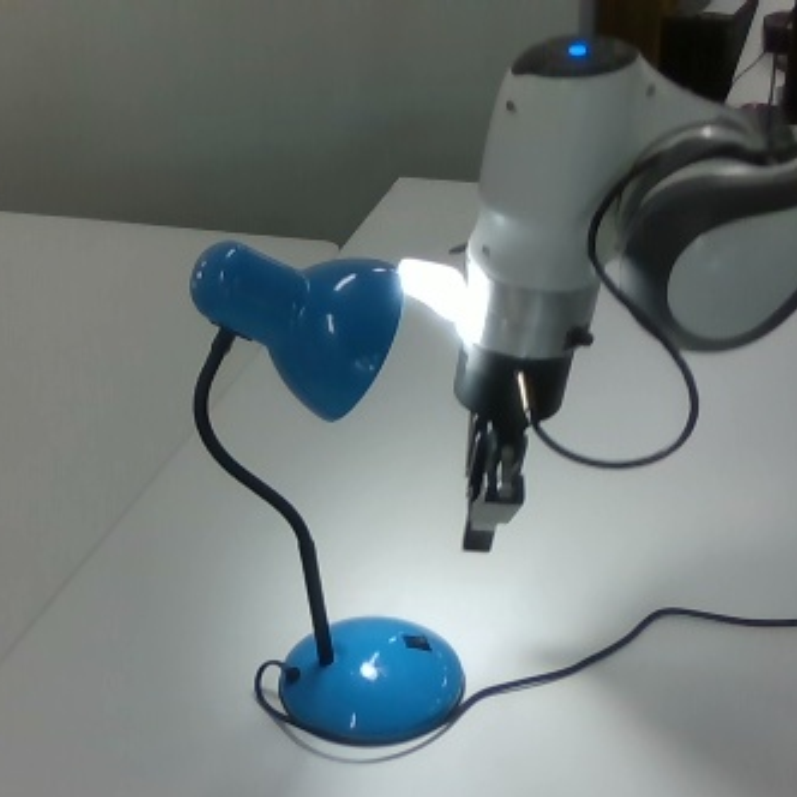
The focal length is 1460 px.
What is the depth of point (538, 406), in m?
0.954
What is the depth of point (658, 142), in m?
0.858
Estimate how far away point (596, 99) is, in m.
0.822
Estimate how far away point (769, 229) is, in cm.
77.7
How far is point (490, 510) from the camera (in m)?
0.988
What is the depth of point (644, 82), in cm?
83.6
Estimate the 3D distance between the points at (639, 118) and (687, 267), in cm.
11.4
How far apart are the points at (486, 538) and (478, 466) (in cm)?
6.6
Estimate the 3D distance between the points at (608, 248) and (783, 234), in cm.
14.1
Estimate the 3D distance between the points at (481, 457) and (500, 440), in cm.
3.4
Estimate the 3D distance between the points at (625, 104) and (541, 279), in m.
0.111
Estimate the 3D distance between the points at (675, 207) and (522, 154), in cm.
10.2
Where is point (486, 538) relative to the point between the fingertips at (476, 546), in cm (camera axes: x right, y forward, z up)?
0.4, -2.1, 0.5
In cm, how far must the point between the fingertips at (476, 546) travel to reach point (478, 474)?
7.2
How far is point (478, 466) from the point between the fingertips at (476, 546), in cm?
8.4
